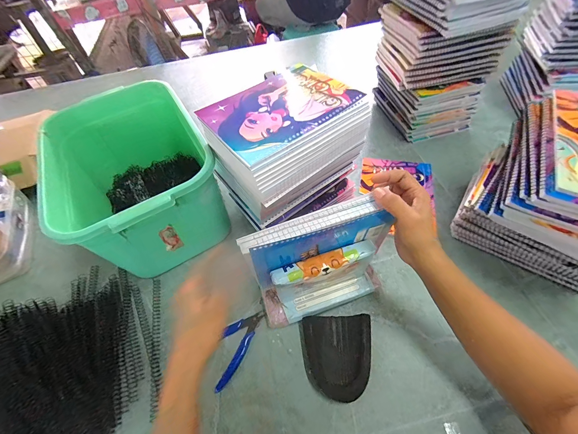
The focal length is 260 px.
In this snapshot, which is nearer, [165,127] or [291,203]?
[291,203]

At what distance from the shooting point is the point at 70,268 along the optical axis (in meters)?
0.532

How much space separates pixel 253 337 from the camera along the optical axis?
1.360ft

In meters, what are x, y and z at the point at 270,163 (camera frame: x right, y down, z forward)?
(-0.022, -0.065, 0.317)

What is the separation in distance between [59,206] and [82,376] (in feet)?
0.821

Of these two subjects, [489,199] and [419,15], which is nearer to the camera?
[489,199]

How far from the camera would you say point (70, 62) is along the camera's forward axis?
1934 mm

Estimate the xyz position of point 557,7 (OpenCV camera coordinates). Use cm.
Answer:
(54.2, -42.3, 53.0)

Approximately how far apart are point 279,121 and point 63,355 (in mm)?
463

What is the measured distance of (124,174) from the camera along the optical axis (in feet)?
2.056

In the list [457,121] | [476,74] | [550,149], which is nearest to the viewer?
[550,149]

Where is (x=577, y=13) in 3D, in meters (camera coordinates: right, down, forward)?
(0.541, -0.380, 0.491)

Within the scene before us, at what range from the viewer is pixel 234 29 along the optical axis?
80.98 inches

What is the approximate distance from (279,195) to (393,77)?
440 millimetres

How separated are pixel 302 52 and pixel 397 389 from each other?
1.062 meters

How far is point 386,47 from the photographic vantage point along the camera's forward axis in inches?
22.95

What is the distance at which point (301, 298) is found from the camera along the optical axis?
0.417 metres

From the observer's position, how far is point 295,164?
340 millimetres

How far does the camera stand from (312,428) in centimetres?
35.2

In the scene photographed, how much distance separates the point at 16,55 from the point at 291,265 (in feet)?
9.131

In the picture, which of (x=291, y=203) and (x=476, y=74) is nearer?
(x=291, y=203)

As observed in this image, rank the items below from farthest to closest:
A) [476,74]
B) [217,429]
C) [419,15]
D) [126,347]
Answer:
[476,74], [419,15], [126,347], [217,429]

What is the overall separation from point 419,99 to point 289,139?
39.5 cm
